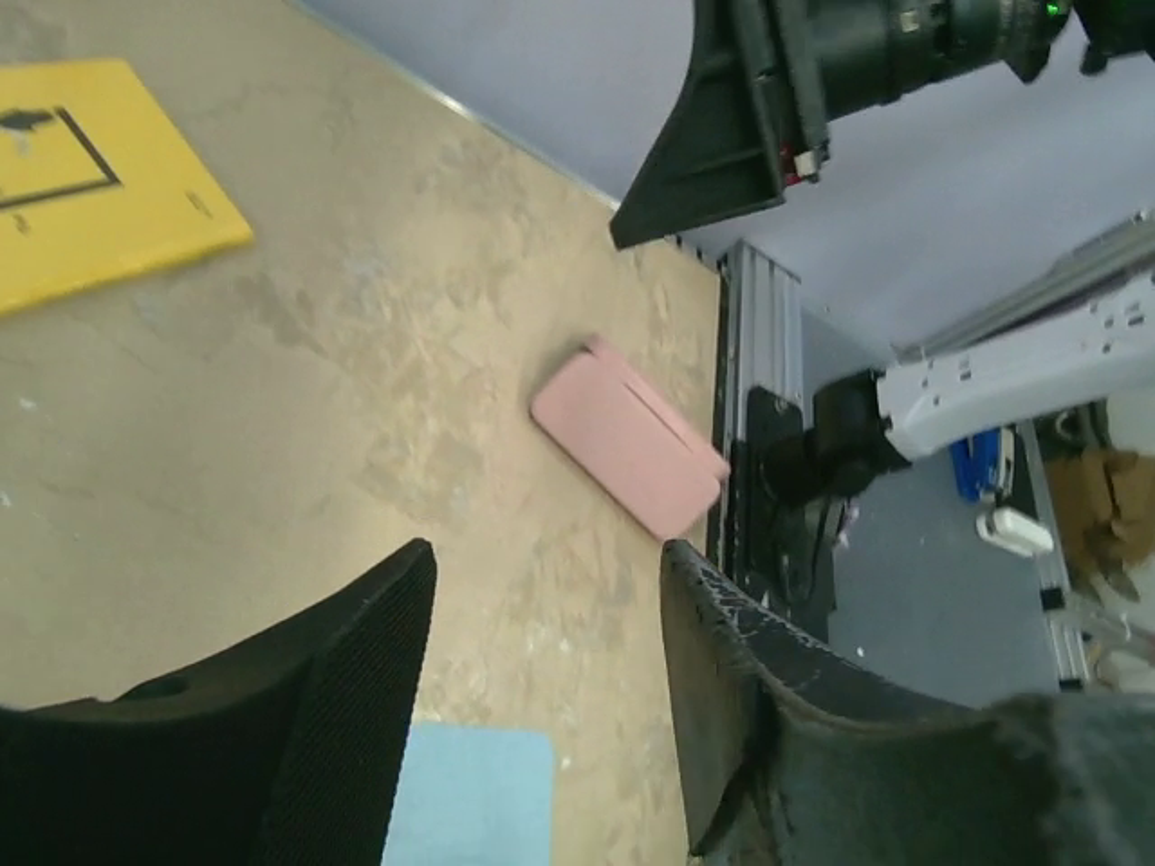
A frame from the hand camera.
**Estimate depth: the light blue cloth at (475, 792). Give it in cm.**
42.6

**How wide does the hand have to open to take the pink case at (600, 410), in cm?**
8.4

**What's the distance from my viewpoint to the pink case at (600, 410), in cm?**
55.5

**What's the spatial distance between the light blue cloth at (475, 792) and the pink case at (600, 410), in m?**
0.282

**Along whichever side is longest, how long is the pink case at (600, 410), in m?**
0.163

